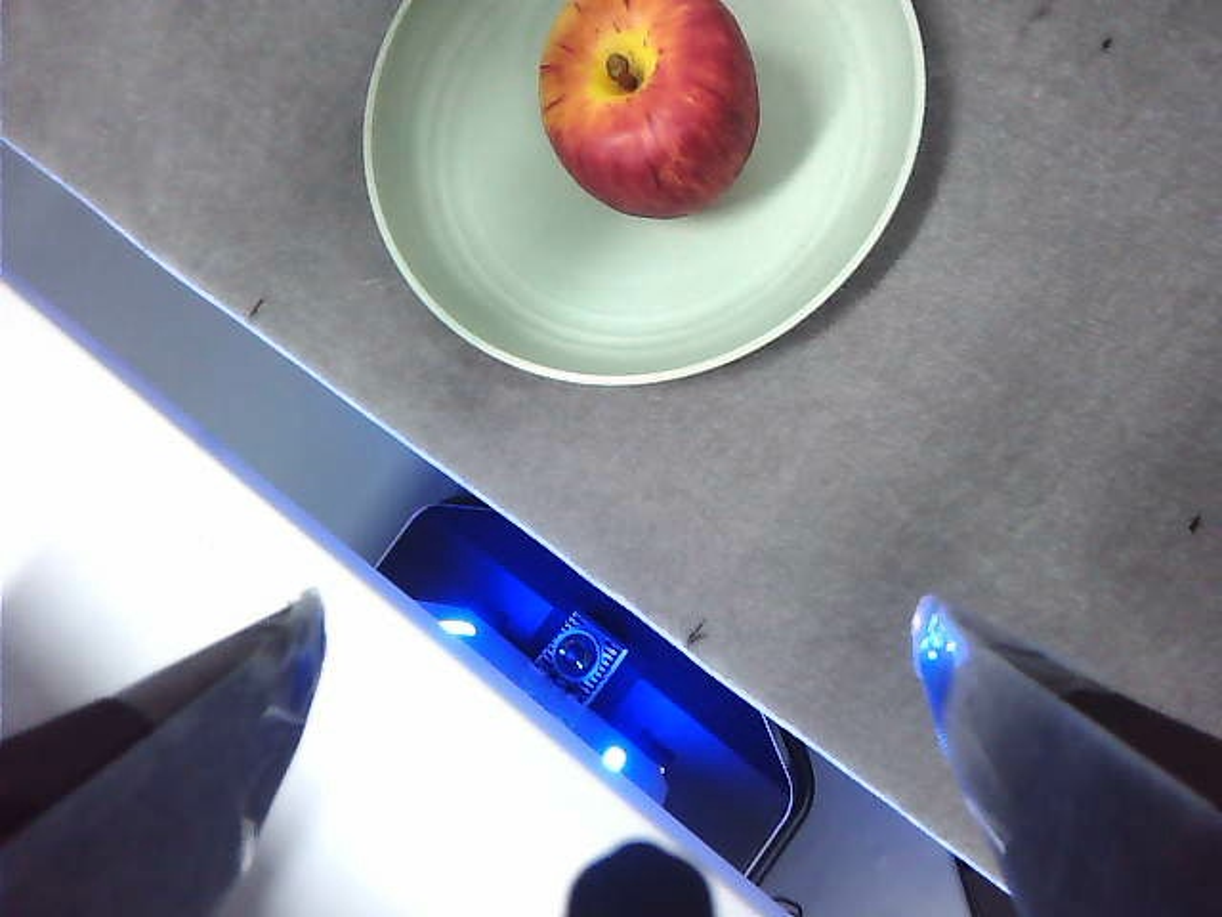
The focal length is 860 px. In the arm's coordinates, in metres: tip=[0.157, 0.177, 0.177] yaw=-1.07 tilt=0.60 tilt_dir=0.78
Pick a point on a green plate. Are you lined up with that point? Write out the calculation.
Green plate: pixel (579, 291)
Where the gripper would land if it went straight down: (712, 627)
Gap right in the image ≈ -0.047 m
Gap up in the image ≈ 0.122 m
Image right, in the arm's axes = (cos(yaw), sin(yaw)) = (cos(-1.07), sin(-1.07)) = (0.480, -0.877)
Image up, in the arm's axes = (-sin(yaw), cos(yaw)) = (0.877, 0.480)
Move = gap right * image right + gap up * image up = -0.047 * (0.480, -0.877) + 0.122 * (0.877, 0.480) = (0.084, 0.100) m
Target = tip + move = (0.157, 0.177) + (0.084, 0.100) = (0.241, 0.277) m
Distance to move = sqrt(0.084^2 + 0.100^2) = 0.131 m
Lined up (within 0.02 m)? 0.131 >= 0.02, so no
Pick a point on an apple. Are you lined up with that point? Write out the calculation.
Apple: pixel (646, 81)
Where the gripper would land if it went straight down: (712, 627)
Gap right in the image ≈ -0.012 m
Gap up in the image ≈ 0.157 m
Image right, in the arm's axes = (cos(yaw), sin(yaw)) = (cos(-1.07), sin(-1.07)) = (0.480, -0.877)
Image up, in the arm's axes = (-sin(yaw), cos(yaw)) = (0.877, 0.480)
Move = gap right * image right + gap up * image up = -0.012 * (0.480, -0.877) + 0.157 * (0.877, 0.480) = (0.132, 0.086) m
Target = tip + move = (0.157, 0.177) + (0.132, 0.086) = (0.289, 0.263) m
Distance to move = sqrt(0.132^2 + 0.086^2) = 0.158 m
Lined up (within 0.02 m)? 0.158 >= 0.02, so no
